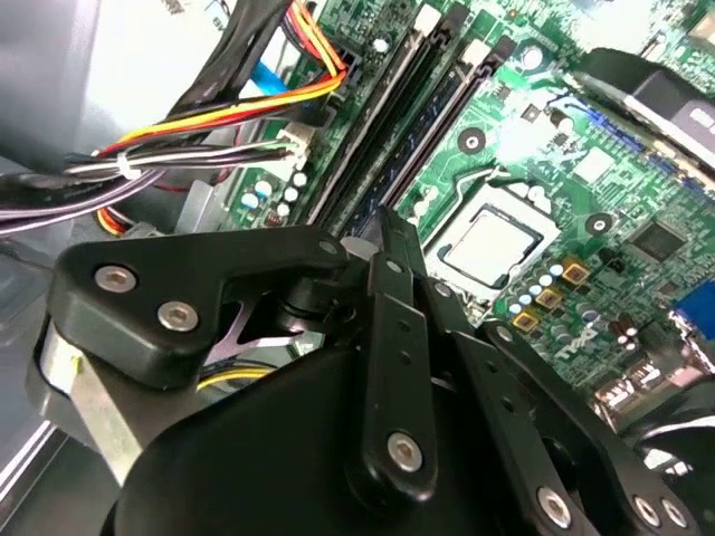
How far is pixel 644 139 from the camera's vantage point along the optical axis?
123 millimetres

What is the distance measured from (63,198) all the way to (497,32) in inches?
6.72

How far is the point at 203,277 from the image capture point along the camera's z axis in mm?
86

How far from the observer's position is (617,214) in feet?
0.671

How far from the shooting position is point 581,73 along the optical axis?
14.5cm

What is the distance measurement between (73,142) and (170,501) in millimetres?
235

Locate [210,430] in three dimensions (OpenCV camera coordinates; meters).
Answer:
(-0.020, 0.023, 0.062)

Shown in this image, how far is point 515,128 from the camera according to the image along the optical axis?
0.616 feet

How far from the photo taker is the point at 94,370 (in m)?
0.070

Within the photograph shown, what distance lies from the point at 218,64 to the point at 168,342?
9.5 centimetres

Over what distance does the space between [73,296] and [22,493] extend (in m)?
0.186

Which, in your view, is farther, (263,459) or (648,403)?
(648,403)

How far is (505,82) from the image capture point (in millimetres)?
178

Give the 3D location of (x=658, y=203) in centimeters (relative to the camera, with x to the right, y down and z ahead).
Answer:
(13.8, -2.8, 20.0)

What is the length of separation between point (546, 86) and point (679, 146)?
0.235 ft

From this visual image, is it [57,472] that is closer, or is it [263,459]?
[263,459]

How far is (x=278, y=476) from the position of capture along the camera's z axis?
6.0cm

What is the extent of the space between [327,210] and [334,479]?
15.6 cm

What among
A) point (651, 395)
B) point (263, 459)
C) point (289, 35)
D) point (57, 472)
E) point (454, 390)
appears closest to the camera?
point (263, 459)

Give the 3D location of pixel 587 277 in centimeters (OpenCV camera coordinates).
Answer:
(11.8, 0.7, 22.5)

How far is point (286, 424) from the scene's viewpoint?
6.8 centimetres

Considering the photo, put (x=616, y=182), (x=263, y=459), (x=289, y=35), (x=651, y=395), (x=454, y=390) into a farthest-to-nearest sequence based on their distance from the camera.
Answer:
(x=651, y=395) → (x=616, y=182) → (x=289, y=35) → (x=454, y=390) → (x=263, y=459)

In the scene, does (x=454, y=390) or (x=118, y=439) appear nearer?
(x=118, y=439)
